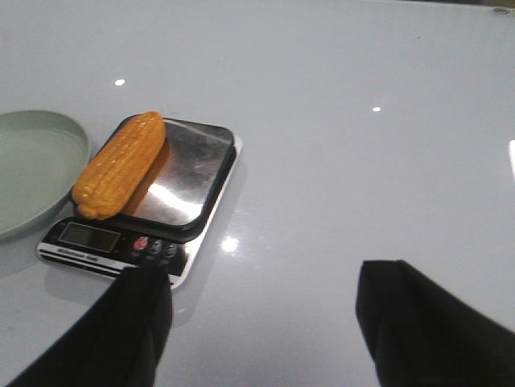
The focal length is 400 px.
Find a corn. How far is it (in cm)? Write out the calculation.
Location: (111, 176)
Edge pixels: (101, 150), (141, 179)
Size in pixels = sqrt((141 - 101)**2 + (179 - 150)**2) = 49 px
Real size ~ 4.4 cm
Depth = focal length * real size / size in pixels = 400 * 4.4 / 49 = 35.9 cm
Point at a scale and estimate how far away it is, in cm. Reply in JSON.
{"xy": [159, 229], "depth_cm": 37.1}
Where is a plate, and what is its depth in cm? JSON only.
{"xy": [45, 148], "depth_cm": 47.9}
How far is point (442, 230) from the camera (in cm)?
39.0
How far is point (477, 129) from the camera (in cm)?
48.5
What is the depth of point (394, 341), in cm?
9.0
